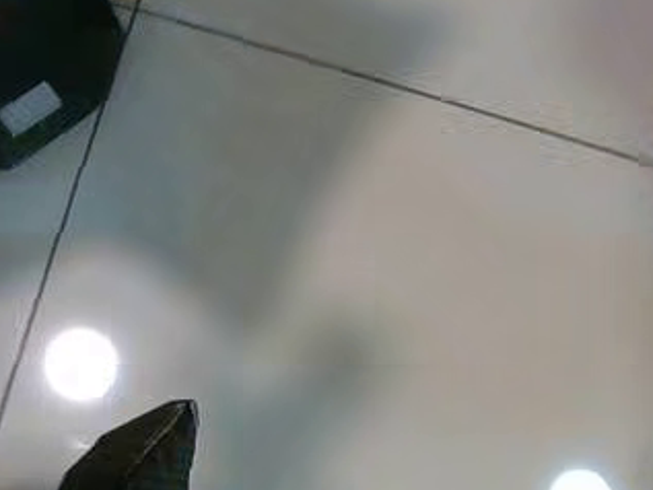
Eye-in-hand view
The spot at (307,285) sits 75 cm from the camera.
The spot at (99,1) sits 76 cm from the camera.
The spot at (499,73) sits 81 cm from the camera.
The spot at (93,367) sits 73 cm from the camera.
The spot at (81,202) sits 77 cm from the camera.
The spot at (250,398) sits 72 cm from the camera.
